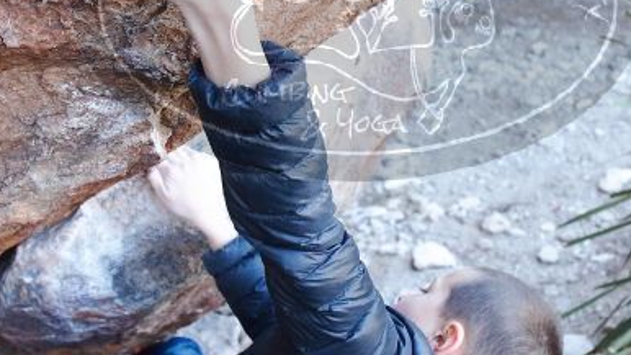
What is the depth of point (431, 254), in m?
2.988
